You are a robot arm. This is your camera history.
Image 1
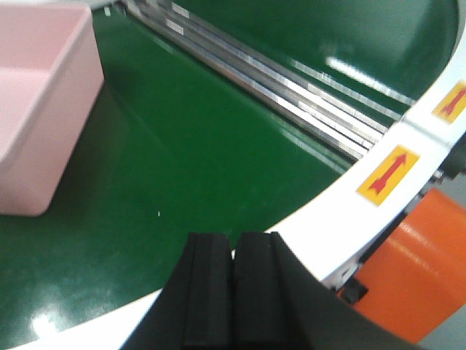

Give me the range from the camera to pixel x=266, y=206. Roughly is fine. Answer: The camera is 15 in from pixel x=266, y=206.
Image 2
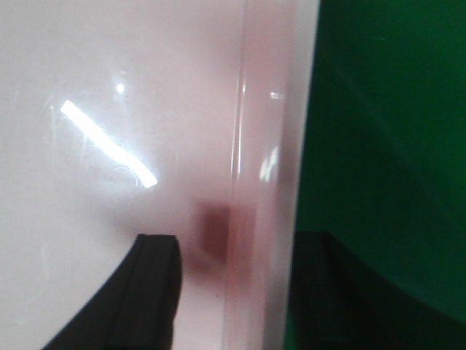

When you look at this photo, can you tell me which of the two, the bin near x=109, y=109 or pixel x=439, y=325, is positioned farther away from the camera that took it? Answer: It would be the bin near x=109, y=109.
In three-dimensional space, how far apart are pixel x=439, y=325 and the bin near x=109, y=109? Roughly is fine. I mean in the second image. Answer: Close to 6 in.
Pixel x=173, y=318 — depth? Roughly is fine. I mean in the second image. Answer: I'd say 4 in.
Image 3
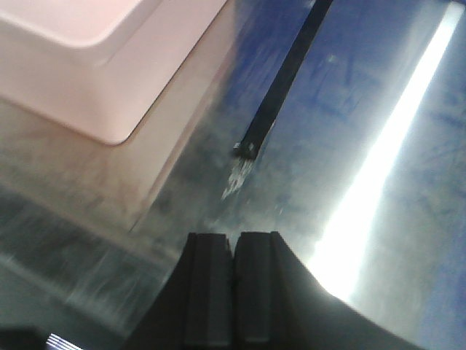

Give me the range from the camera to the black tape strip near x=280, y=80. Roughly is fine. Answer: 13 in from the camera.
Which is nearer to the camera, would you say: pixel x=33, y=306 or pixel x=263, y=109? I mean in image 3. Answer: Pixel x=33, y=306, by the look of it.
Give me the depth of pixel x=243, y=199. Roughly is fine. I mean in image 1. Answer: Approximately 15 in.
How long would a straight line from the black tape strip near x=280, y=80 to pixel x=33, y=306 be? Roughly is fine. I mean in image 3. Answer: They're about 10 in apart.
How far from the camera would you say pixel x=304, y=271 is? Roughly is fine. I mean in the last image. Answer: I'd estimate 3 in.
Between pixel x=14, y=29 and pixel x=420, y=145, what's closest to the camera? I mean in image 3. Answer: Pretty sure it's pixel x=14, y=29.
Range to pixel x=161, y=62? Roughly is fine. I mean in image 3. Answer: Roughly 11 in from the viewpoint.
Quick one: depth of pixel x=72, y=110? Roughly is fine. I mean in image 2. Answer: 6 in or so.
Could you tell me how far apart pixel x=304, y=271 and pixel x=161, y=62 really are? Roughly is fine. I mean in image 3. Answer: Estimated: 9 in.
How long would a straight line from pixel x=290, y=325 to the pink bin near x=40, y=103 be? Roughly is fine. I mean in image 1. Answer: They're about 13 in apart.
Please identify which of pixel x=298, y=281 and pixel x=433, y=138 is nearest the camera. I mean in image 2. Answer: pixel x=298, y=281
